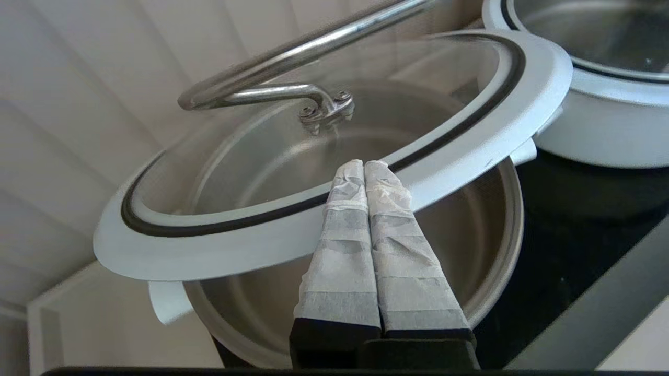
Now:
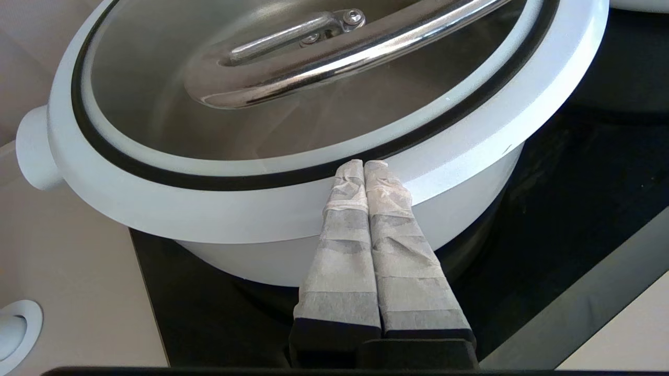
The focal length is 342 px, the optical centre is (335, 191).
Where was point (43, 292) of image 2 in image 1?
out of view
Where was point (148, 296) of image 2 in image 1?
out of view
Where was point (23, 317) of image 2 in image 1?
out of view
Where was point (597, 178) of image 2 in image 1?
[548, 292]
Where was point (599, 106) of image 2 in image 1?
[549, 232]
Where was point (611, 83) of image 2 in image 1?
[558, 212]
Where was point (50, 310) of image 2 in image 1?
out of view
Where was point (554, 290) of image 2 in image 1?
out of view
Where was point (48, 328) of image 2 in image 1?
out of view
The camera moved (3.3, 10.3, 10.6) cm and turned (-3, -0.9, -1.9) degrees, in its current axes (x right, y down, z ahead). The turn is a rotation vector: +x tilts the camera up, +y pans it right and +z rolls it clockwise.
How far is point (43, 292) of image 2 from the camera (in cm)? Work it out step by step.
Same point in image 1: out of view, so can't triangulate
Estimated depth ≈ 28.1 cm
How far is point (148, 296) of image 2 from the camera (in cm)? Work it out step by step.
Same point in image 1: out of view, so can't triangulate
Estimated depth ≈ 26.3 cm
